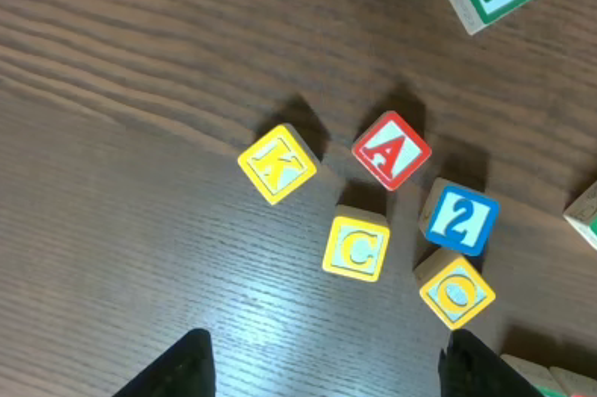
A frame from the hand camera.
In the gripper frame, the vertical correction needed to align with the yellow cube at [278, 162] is 2.7 cm down.
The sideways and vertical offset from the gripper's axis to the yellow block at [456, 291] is 6.9 cm to the right and 8.9 cm down.
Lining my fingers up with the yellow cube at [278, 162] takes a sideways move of 2.2 cm to the left.
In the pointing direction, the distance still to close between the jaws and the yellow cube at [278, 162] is 15.6 cm.
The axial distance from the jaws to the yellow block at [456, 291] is 13.2 cm.
